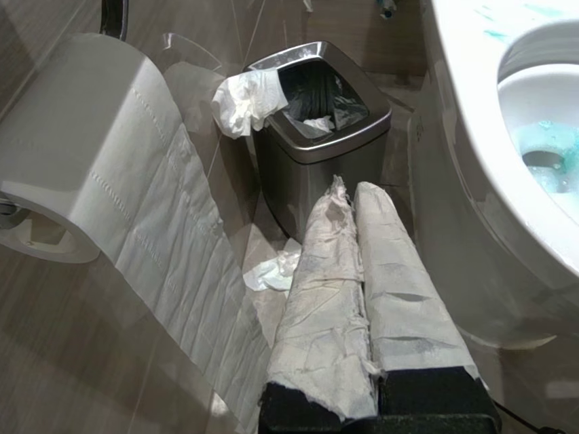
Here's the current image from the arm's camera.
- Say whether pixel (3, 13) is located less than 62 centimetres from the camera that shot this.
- yes
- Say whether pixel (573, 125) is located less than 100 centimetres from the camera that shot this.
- yes
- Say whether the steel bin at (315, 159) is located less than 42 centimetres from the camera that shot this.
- no
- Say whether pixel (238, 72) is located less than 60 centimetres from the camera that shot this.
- no
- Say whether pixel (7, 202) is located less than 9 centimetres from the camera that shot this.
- no
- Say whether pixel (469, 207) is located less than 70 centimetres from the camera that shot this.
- yes
